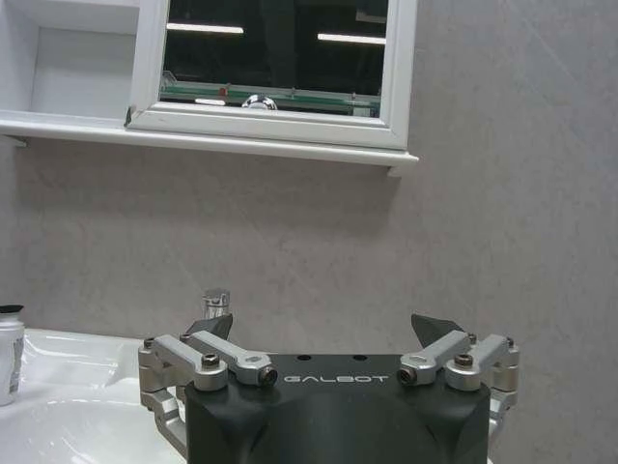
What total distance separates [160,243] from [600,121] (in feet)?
2.963

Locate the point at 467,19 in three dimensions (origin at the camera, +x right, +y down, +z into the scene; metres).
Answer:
(0.329, -0.433, 0.751)

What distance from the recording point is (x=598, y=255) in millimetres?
727

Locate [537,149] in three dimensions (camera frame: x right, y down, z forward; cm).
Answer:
(46.0, -16.9, 73.9)

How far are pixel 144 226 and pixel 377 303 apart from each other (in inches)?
19.19

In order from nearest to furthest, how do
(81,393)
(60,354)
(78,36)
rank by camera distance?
(81,393) < (60,354) < (78,36)

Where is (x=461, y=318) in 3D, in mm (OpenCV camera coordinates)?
(306, 163, 733)

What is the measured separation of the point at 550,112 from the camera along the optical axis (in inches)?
29.14

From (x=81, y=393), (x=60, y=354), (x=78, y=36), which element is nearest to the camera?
(x=81, y=393)

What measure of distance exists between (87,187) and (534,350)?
0.946 meters

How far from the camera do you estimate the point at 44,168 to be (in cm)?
76.7

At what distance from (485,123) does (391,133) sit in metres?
0.245

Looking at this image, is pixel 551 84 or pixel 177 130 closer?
pixel 177 130

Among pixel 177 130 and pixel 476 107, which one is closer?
pixel 177 130

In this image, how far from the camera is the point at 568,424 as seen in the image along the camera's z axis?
2.358 ft

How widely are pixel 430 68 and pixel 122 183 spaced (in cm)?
66.2

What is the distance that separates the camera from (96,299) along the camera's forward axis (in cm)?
75.3

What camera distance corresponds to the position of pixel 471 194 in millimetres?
740

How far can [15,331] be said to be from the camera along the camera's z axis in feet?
1.890

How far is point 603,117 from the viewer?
0.736 meters

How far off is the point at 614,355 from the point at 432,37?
0.716 m

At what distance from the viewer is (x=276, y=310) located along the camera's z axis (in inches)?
29.22
